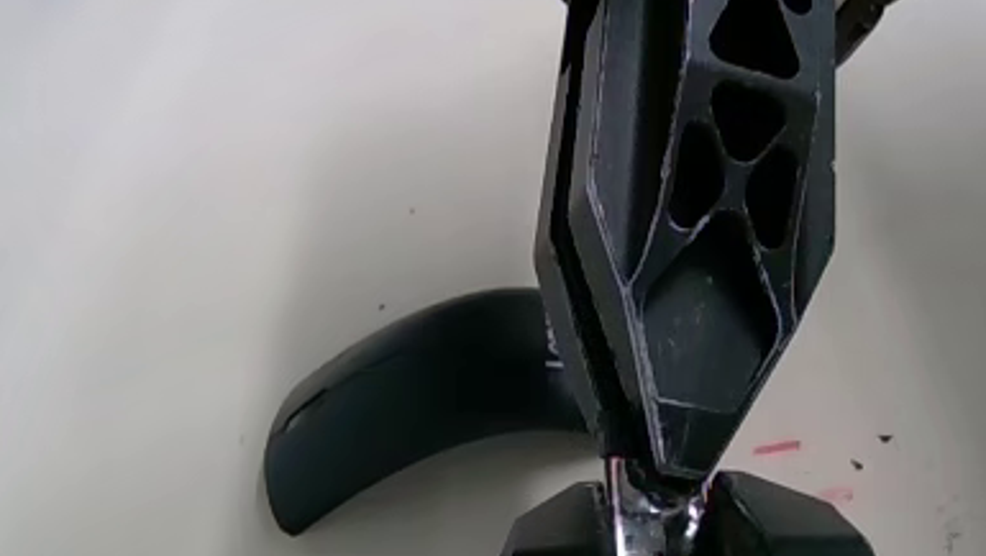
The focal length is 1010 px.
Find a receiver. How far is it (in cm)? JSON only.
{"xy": [659, 547], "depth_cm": 9.7}
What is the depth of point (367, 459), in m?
0.256
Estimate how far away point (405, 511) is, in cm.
27.1
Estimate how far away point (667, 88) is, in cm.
10.9
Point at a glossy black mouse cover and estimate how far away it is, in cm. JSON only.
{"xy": [408, 403], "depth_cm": 25.0}
